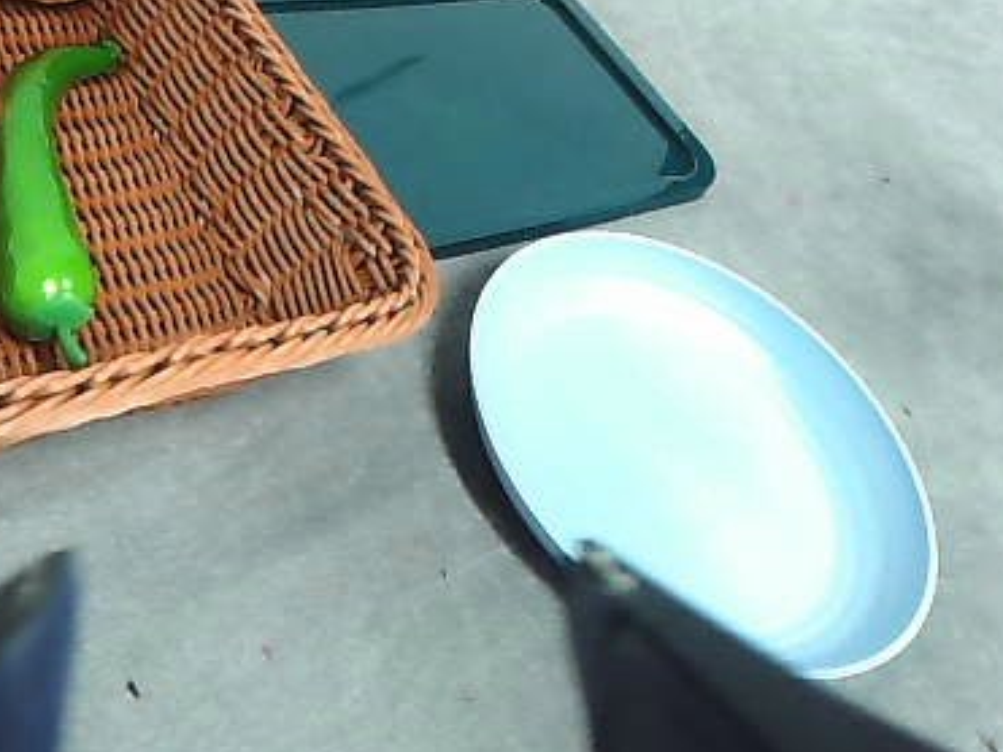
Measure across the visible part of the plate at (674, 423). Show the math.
True size ≈ 19.7 cm
Edge pixels: (473, 330), (936, 554)
Size in pixels = √((936 - 473)² + (554 - 330)²) = 514 px
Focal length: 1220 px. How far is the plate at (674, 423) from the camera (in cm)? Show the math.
Distance = focal length × true size / size in pixels = 1220 × 19.7 / 514 = 46.8 cm
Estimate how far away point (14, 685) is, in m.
0.108
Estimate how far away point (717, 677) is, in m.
0.098
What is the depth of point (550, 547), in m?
0.417
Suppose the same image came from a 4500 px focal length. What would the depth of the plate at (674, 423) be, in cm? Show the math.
Distance = focal length × true size / size in pixels = 4500 × 19.7 / 514 = 172.5 cm
